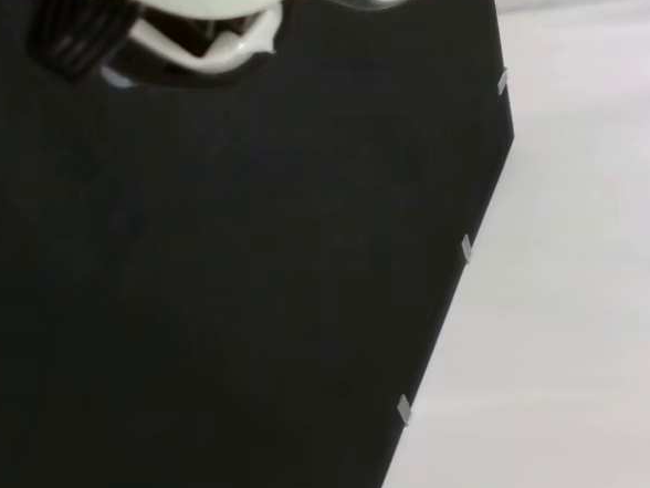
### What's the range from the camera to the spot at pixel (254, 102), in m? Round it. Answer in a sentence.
The camera is 0.50 metres from the spot at pixel (254, 102).

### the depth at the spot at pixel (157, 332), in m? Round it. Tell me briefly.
0.44 metres from the camera.

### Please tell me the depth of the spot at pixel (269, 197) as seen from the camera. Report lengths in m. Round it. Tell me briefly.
Estimated at 0.53 metres.

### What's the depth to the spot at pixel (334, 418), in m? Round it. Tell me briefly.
Roughly 0.68 metres.

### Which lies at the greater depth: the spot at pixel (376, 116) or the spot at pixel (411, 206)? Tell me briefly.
Farther: the spot at pixel (411, 206)

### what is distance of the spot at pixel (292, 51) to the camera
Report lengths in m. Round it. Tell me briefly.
Roughly 0.53 metres.

